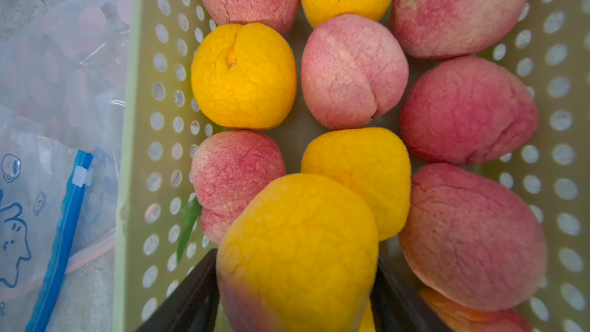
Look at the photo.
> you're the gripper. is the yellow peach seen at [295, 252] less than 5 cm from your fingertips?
yes
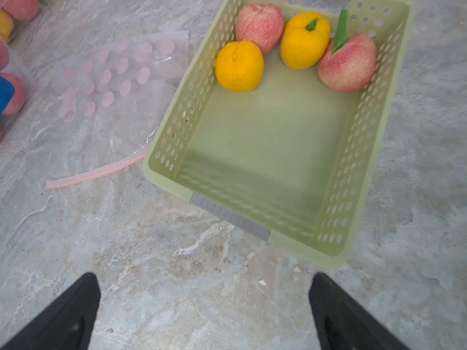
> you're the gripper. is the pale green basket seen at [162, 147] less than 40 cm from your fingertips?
yes
